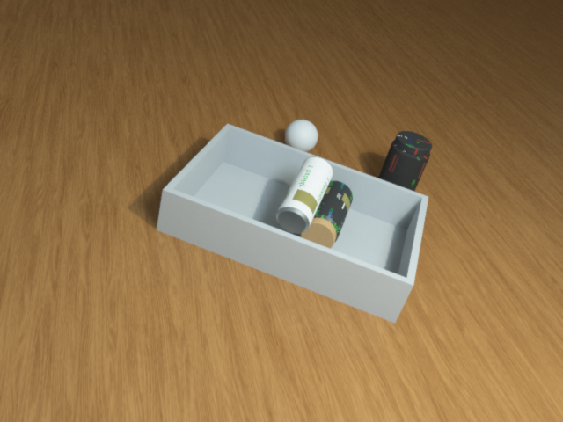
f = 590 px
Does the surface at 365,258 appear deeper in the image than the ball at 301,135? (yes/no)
No.

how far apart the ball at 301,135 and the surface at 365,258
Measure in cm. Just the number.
31.4

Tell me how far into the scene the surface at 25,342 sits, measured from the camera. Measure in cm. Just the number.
67.9

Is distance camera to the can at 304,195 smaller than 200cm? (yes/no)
Yes.

